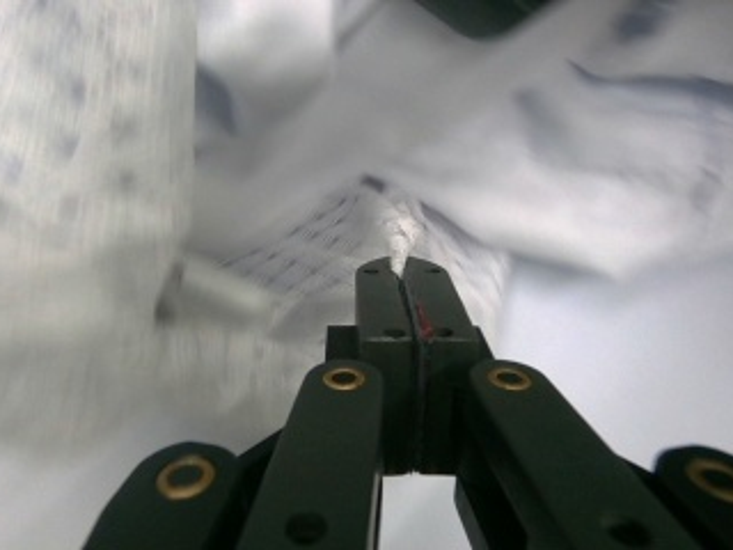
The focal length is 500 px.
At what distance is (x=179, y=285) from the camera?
4.77 inches

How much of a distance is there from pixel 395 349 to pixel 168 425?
68 millimetres

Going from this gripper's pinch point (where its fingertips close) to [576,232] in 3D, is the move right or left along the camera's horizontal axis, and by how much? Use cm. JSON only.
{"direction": "right", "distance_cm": 5.7}

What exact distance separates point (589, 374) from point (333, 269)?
84 mm

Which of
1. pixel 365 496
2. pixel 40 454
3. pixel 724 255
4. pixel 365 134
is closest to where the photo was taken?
pixel 365 496

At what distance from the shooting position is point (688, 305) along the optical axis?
16.1cm

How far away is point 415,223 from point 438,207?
0.44 inches

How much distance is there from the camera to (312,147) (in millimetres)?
132

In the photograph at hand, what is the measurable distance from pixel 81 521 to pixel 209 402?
0.045 metres

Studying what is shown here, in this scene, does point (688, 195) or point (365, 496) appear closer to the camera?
point (365, 496)

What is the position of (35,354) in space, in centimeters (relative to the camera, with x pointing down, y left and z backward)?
(1.7, 7.2, -10.4)

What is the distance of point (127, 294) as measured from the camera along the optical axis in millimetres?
116

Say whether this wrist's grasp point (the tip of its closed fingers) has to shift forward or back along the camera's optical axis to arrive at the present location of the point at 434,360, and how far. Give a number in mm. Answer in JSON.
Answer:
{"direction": "back", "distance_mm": 39}

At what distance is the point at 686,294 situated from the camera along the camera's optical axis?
0.160 meters

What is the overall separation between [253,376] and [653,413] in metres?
0.119

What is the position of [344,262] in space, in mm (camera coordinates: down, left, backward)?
(-3, 6, -126)

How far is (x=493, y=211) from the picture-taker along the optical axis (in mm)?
143

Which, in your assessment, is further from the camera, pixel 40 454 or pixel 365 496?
pixel 40 454

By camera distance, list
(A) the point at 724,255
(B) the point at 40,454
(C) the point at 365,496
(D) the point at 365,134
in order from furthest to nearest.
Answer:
(A) the point at 724,255 → (D) the point at 365,134 → (B) the point at 40,454 → (C) the point at 365,496

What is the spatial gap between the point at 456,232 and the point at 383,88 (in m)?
0.045

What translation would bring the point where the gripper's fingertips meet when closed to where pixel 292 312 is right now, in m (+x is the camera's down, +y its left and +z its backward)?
(0.002, 0.024, -0.009)

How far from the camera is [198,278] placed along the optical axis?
122 mm

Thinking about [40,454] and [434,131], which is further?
[434,131]

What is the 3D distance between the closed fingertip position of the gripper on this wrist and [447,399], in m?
0.040

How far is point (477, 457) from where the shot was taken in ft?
0.237

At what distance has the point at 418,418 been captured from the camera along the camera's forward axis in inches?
3.12

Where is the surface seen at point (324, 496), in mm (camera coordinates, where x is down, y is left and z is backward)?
(23, 4, -51)
